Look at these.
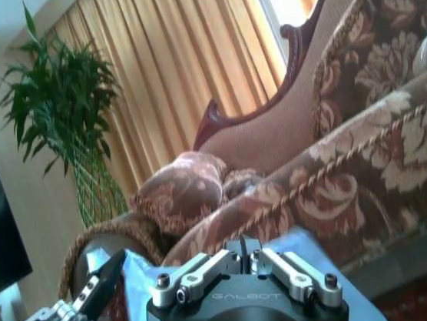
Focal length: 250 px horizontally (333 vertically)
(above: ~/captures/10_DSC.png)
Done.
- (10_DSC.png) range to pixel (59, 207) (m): 2.4
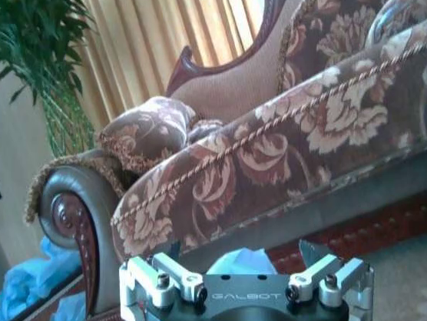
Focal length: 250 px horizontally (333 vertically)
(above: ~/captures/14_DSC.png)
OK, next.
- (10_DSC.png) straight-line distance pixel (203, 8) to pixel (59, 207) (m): 1.9
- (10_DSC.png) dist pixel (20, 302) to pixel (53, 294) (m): 0.2
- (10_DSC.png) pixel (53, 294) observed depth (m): 2.1
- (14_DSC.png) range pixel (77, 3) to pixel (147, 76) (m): 0.7
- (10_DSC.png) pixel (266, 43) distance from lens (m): 2.0
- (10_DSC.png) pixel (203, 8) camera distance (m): 2.2
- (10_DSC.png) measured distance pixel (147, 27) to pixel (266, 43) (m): 1.1
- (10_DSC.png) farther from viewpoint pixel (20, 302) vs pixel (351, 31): pixel (20, 302)
